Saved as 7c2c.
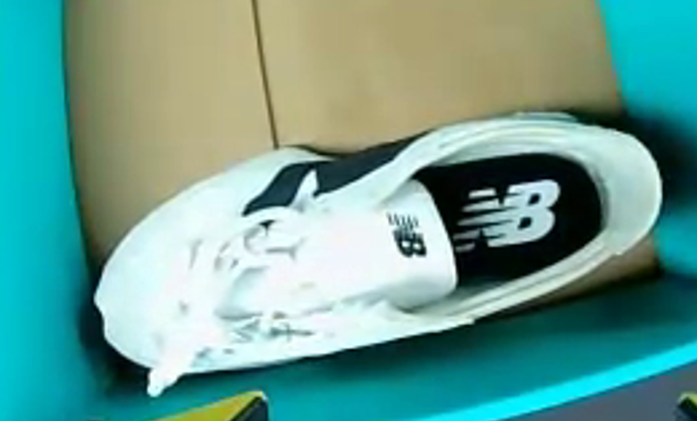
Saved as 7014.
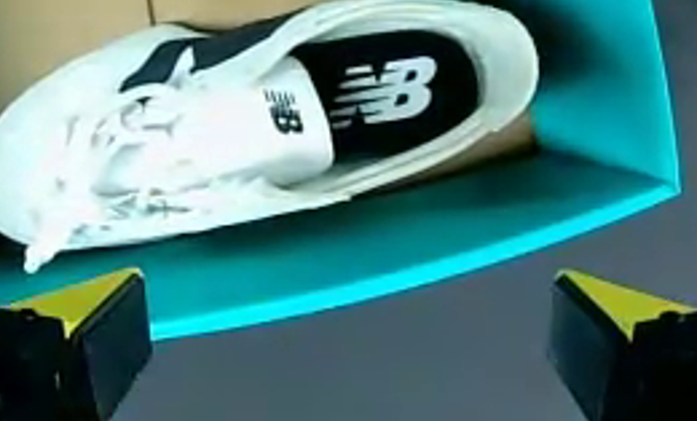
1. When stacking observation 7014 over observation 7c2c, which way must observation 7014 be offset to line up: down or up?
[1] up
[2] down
[2] down
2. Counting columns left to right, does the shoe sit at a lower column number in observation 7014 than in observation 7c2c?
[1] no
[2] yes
[2] yes
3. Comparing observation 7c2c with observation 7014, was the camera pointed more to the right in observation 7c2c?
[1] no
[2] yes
[1] no
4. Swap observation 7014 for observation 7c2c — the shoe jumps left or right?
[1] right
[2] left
[1] right
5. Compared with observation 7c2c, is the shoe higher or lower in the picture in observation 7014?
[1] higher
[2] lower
[1] higher
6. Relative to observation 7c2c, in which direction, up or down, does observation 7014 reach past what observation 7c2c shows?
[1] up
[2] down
[2] down
